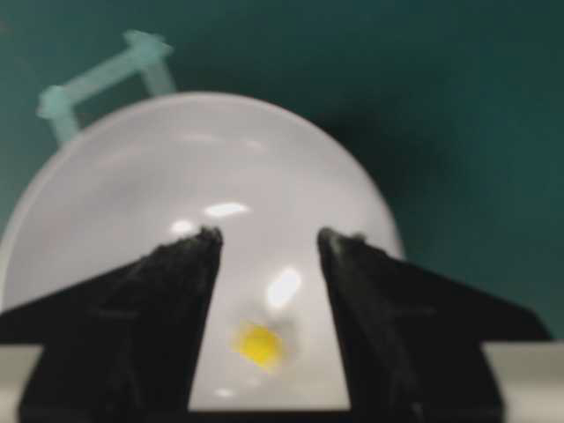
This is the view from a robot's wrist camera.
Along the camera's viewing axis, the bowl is two hundred fifty-one millimetres out.
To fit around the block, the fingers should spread twenty-four millimetres.
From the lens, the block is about two hundred sixty-nine millimetres away.
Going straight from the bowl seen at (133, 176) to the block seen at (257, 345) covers ninety-six millimetres.
